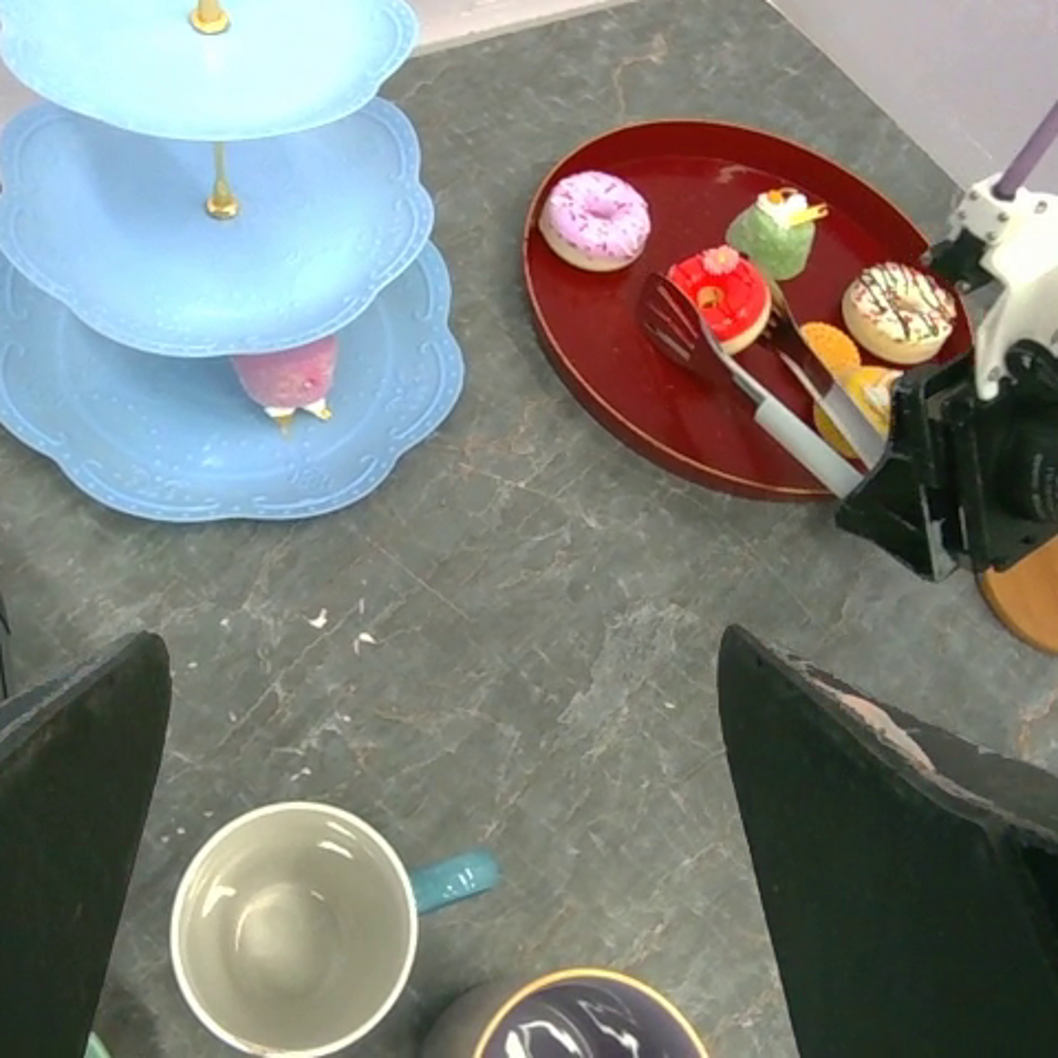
Edge to edge, how wide is the pink doughnut?
Answer: 66 mm
What is the distance between the camera and the round red tray?
Answer: 674 mm
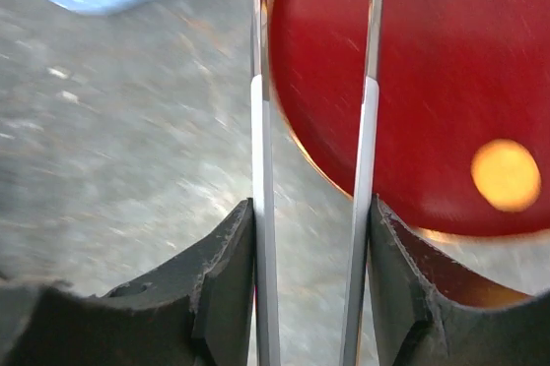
Edge to edge, how wide is the yellow biscuit @ (504, 168)?
Answer: 50 mm
What is the distance between the camera and the yellow biscuit @ (504, 168)?
Answer: 290 mm
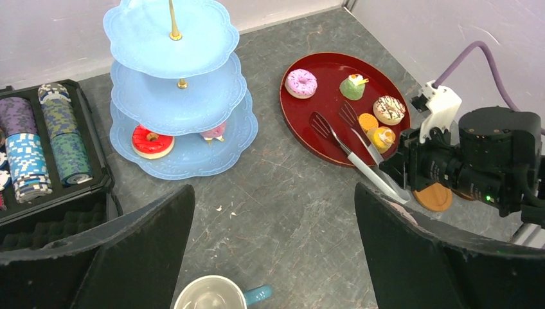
Edge to edge, how wide is the pink pastry @ (301, 83)?
Answer: 65 mm
What is the distance between the camera and the red doughnut?
Answer: 454 mm
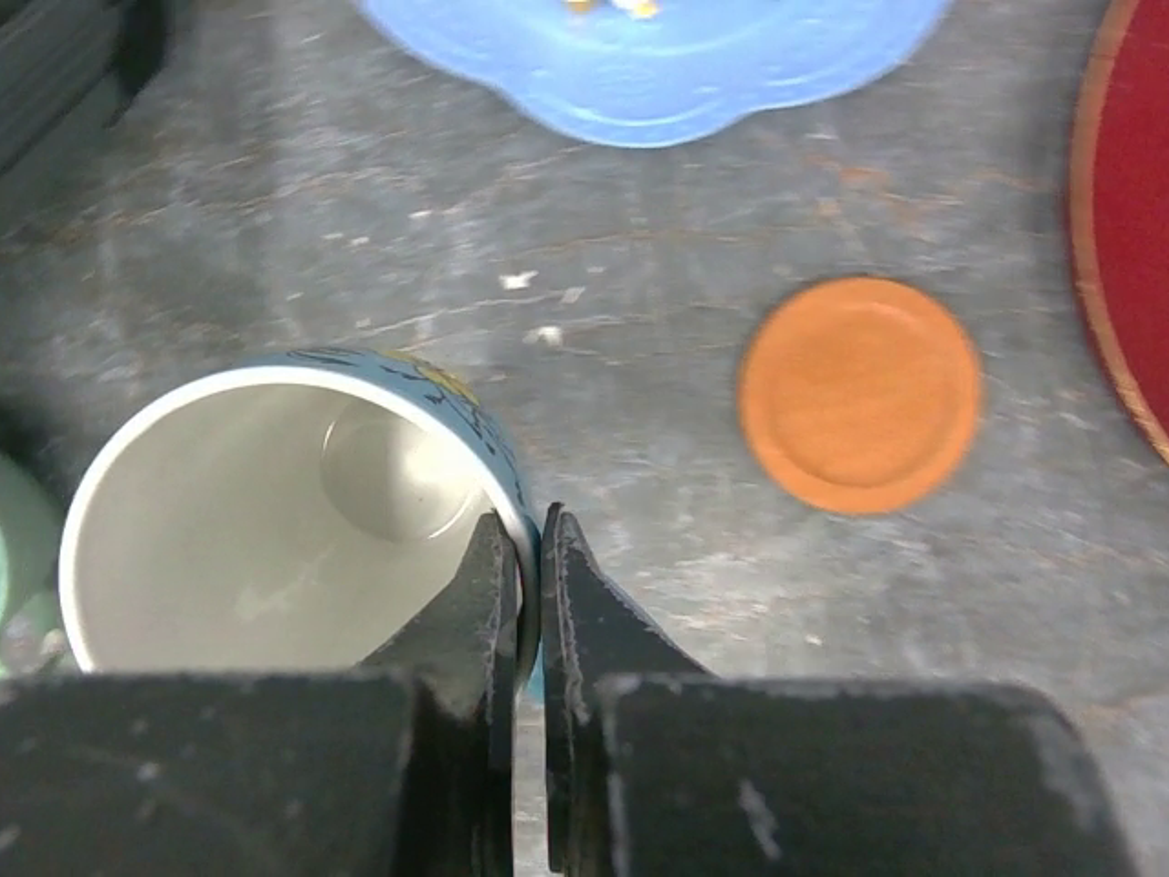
Edge to edge, how wide is the orange coaster?
Answer: 90 mm
What is the distance between the camera and the orange coaster?
Answer: 298 mm
